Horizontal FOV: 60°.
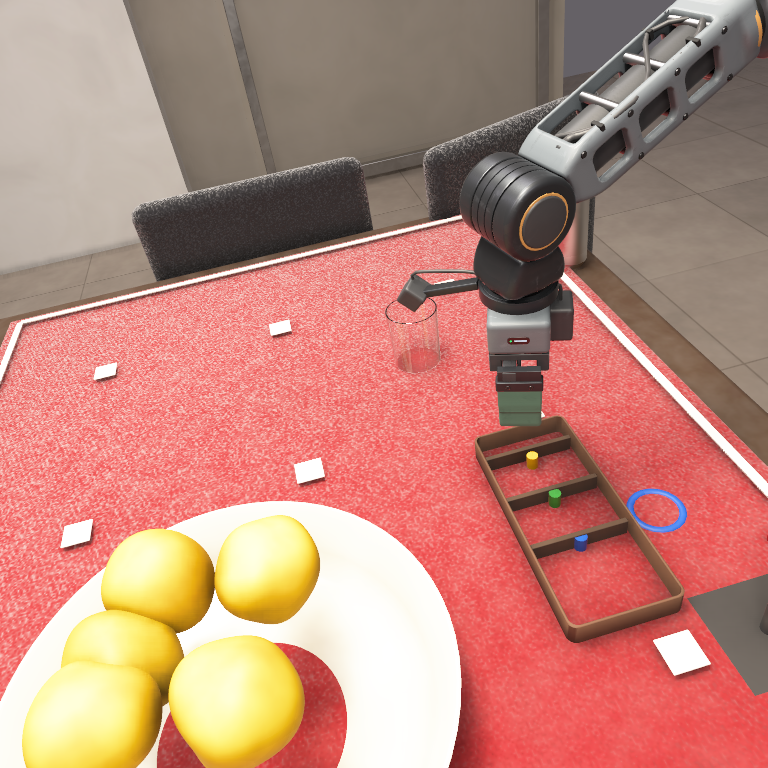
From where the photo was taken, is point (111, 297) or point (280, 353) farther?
point (111, 297)

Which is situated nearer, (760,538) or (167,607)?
(167,607)

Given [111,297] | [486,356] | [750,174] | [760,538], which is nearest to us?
[760,538]

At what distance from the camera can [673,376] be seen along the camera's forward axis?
3.016ft

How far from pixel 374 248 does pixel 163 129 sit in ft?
7.32

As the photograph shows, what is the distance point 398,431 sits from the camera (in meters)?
0.91

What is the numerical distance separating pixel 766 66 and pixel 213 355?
442.3 cm

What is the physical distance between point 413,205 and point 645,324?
2387mm

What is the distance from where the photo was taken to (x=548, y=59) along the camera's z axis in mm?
3447

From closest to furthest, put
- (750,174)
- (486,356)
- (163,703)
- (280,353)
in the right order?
(163,703) < (486,356) < (280,353) < (750,174)

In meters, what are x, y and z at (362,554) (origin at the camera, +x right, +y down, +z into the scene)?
(-0.022, 0.175, 0.688)

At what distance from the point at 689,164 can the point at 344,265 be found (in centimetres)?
255.7

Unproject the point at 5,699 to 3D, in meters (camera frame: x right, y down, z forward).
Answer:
(-0.329, 0.275, 0.582)

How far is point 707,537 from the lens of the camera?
713mm

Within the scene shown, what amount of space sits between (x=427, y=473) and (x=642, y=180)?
276.6 cm

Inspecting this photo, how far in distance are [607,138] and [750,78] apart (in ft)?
14.26

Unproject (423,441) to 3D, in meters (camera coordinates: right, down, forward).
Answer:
(0.053, 0.077, 0.890)

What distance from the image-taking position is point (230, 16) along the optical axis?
3018mm

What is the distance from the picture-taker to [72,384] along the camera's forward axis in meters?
1.12

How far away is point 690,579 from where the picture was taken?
0.68 metres

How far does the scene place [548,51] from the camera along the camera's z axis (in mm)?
3424

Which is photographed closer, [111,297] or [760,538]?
[760,538]

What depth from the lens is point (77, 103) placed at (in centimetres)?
297.2
